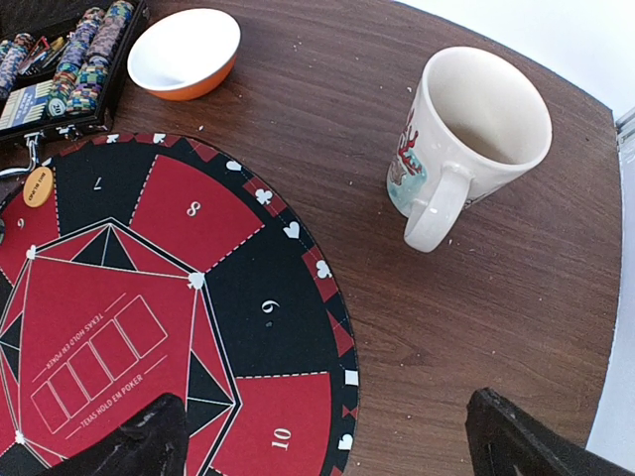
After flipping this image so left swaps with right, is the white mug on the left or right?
Left.
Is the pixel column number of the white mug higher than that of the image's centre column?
Yes.
